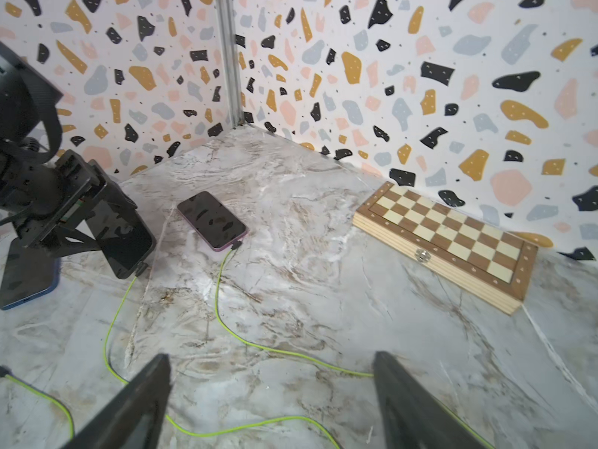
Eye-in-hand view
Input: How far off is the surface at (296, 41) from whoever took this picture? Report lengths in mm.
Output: The surface at (296, 41) sits 577 millimetres from the camera.
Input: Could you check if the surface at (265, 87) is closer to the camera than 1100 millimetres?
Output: Yes
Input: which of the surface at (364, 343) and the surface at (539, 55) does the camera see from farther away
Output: Between the surface at (364, 343) and the surface at (539, 55), the object deeper in the scene is the surface at (539, 55).
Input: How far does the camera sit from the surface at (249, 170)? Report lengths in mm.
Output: The camera depth at the surface at (249, 170) is 586 millimetres.
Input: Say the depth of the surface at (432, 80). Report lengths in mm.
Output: From where the picture was taken, the surface at (432, 80) is about 468 millimetres away.
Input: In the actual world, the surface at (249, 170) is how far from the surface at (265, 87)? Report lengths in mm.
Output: As the crow flies, the surface at (249, 170) to the surface at (265, 87) is 258 millimetres.
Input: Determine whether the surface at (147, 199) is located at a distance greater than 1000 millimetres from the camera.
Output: No
